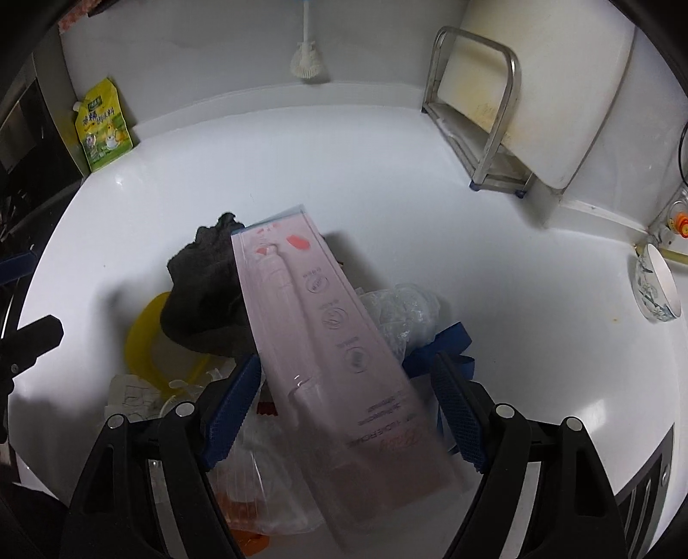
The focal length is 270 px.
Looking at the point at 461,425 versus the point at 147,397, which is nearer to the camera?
the point at 461,425

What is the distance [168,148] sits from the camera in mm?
305

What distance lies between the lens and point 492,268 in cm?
20.6

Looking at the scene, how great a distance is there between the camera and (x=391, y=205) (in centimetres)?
23.6

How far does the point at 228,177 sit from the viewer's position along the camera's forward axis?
0.255m

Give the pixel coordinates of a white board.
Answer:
[559,86]

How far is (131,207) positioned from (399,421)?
0.365 m

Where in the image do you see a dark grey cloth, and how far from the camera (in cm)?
(202, 293), 13.5 cm

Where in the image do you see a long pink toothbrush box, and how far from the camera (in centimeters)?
(327,344), 11.6 centimeters

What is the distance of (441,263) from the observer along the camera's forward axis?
0.206m

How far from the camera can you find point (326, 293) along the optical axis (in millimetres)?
131

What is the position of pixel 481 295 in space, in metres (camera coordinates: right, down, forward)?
(0.109, 0.002, 0.193)

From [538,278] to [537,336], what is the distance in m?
0.061

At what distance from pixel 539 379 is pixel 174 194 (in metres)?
0.409

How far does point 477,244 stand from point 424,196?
0.236 ft

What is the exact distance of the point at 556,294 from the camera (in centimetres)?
19.6

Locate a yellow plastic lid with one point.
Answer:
[142, 344]

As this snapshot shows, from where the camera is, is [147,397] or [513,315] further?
[513,315]

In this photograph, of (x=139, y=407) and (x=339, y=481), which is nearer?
(x=339, y=481)

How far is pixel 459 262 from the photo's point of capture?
20.7cm

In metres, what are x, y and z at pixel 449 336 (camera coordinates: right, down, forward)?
(0.060, 0.025, 0.143)
